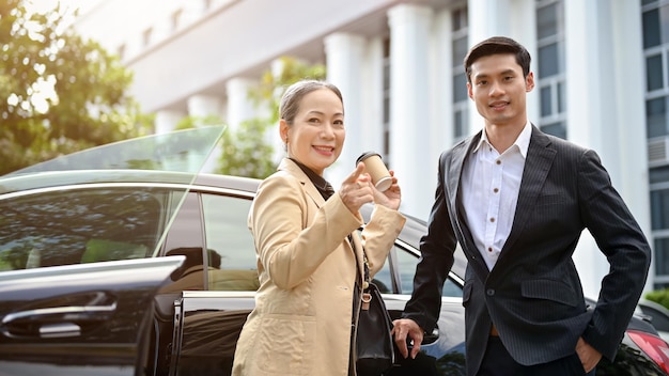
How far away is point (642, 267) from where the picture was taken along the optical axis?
225 centimetres

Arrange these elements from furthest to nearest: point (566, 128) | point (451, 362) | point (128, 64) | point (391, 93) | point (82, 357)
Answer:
1. point (128, 64)
2. point (391, 93)
3. point (566, 128)
4. point (451, 362)
5. point (82, 357)

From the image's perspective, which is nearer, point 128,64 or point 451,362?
point 451,362

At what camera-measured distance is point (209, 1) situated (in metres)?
27.6

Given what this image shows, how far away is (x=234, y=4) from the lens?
2486cm

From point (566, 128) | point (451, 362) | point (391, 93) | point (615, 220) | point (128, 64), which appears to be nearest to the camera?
point (615, 220)

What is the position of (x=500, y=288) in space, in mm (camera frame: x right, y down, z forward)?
(522, 317, 2377)

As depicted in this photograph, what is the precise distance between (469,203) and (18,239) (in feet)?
4.66

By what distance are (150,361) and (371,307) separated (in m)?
0.84

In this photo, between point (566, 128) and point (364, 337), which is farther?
point (566, 128)

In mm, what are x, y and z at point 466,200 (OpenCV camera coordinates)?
(444, 41, 2545)

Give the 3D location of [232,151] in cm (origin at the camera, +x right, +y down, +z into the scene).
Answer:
(-236, -85, 1747)

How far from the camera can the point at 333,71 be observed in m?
20.3

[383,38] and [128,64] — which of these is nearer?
[383,38]

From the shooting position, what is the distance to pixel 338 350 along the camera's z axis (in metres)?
2.20

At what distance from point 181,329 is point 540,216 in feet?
4.38

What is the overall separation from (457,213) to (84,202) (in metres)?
1.22

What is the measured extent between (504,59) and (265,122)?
15.8 metres

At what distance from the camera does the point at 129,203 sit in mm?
2383

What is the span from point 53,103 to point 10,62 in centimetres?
126

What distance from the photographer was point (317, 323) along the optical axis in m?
2.18

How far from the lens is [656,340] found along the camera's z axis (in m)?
3.36

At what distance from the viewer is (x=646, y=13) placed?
14.8 meters
